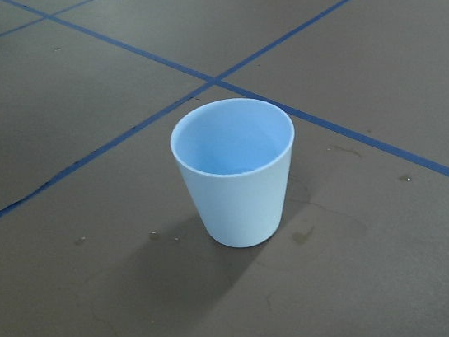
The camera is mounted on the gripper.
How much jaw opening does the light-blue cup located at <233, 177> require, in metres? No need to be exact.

0.07 metres

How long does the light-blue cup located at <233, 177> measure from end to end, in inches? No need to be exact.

4 inches

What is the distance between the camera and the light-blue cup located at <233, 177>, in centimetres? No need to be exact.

21 centimetres

